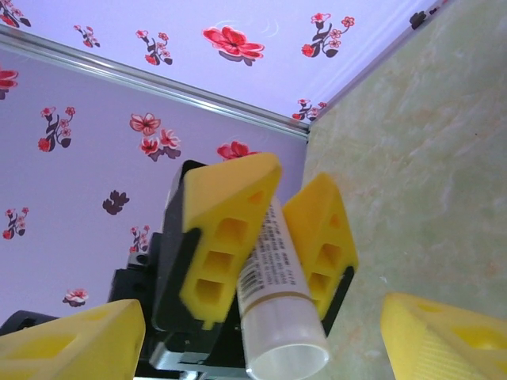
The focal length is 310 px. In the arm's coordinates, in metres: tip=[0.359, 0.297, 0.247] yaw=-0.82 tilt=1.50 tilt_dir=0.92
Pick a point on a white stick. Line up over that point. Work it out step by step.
White stick: pixel (277, 293)
Going straight down, the gripper lands at: (261, 311)
Offset right in the image ≈ 0.005 m
Offset up in the image ≈ 0.005 m
Image right, in the arm's axes = (cos(yaw), sin(yaw)) = (cos(-0.82), sin(-0.82)) = (0.682, -0.731)
Image up, in the arm's axes = (-sin(yaw), cos(yaw)) = (0.731, 0.682)
Move = offset right · image right + offset up · image up = 0.005 · (0.682, -0.731) + 0.005 · (0.731, 0.682) = (0.007, 0.000) m
Goal = tip + move = (0.359, 0.297) + (0.007, 0.000) = (0.366, 0.297) m
Distance to move = √(0.007² + 0.000²) = 0.007 m
Lined up before the move (within 0.02 m)? 0.007 < 0.02, so yes
